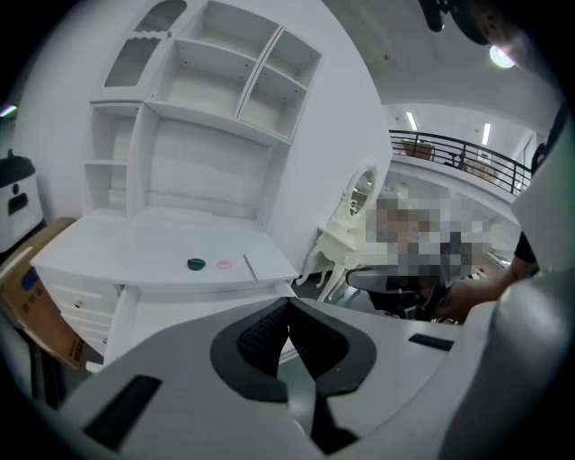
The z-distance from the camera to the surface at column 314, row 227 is 1.346 m.
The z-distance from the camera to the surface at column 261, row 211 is 0.860 m.
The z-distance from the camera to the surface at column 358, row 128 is 1.041 m.
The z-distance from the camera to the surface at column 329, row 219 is 1.413 m.
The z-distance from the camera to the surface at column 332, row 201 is 1.316 m.
